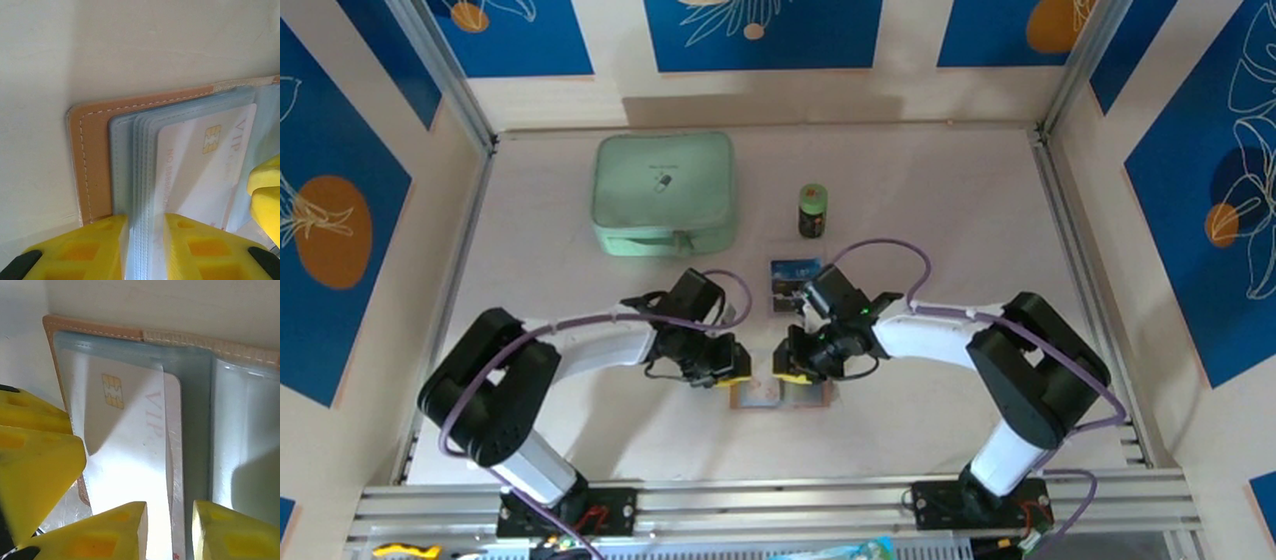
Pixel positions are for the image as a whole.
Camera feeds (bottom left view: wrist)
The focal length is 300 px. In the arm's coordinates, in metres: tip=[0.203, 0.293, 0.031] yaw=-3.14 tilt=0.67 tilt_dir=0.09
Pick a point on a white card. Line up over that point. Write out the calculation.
White card: pixel (130, 433)
Going straight down, the gripper lands at: (182, 503)
Offset right in the picture ≈ -0.023 m
Offset up in the picture ≈ 0.018 m
Picture right, in the arm's axes = (cos(yaw), sin(yaw)) = (cos(-3.14), sin(-3.14)) = (-1.000, -0.002)
Picture up, in the arm's axes = (-sin(yaw), cos(yaw)) = (0.002, -1.000)
Move = offset right × picture right + offset up × picture up = -0.023 × (-1.000, -0.002) + 0.018 × (0.002, -1.000) = (0.023, -0.018) m
New position = tip + move = (0.203, 0.293) + (0.023, -0.018) = (0.226, 0.275) m
Length of the move = √(0.023² + (-0.018)²) = 0.029 m
Lined up before the move (within 0.02 m)? 0.029 ≥ 0.02, so no
